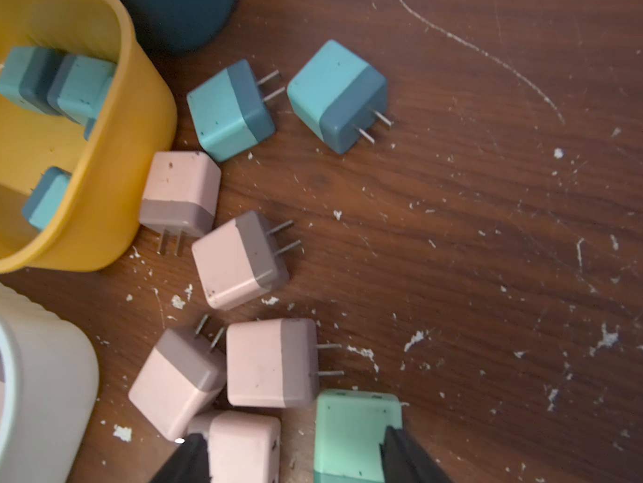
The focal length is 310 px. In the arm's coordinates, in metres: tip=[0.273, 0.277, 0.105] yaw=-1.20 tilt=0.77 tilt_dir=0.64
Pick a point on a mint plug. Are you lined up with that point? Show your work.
Mint plug: pixel (352, 442)
Spot straight below the gripper: (319, 417)
Error right in the picture ≈ 0.015 m
Error up in the picture ≈ -0.009 m
Picture right, in the arm's axes = (cos(yaw), sin(yaw)) = (cos(-1.20), sin(-1.20)) = (0.362, -0.932)
Picture up, in the arm's axes = (-sin(yaw), cos(yaw)) = (0.932, 0.362)
Move = error right × picture right + error up × picture up = 0.015 × (0.362, -0.932) + (-0.009) × (0.932, 0.362) = (-0.003, -0.017) m
Target = tip + move = (0.273, 0.277) + (-0.003, -0.017) = (0.270, 0.260) m
Length of the move = √((-0.003)² + (-0.017)²) = 0.017 m
Lined up (within 0.02 m)? 0.017 < 0.02, so yes
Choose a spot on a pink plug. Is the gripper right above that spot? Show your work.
Pink plug: pixel (245, 460)
Spot straight below the gripper: (319, 417)
Error right in the picture ≈ -0.039 m
Error up in the picture ≈ -0.021 m
Picture right, in the arm's axes = (cos(yaw), sin(yaw)) = (cos(-1.20), sin(-1.20)) = (0.362, -0.932)
Picture up, in the arm's axes = (-sin(yaw), cos(yaw)) = (0.932, 0.362)
Move = error right × picture right + error up × picture up = -0.039 × (0.362, -0.932) + (-0.021) × (0.932, 0.362) = (-0.034, 0.029) m
Target = tip + move = (0.273, 0.277) + (-0.034, 0.029) = (0.239, 0.306) m
Length of the move = √((-0.034)² + 0.029²) = 0.045 m
Lined up (within 0.02 m)? 0.045 ≥ 0.02, so no
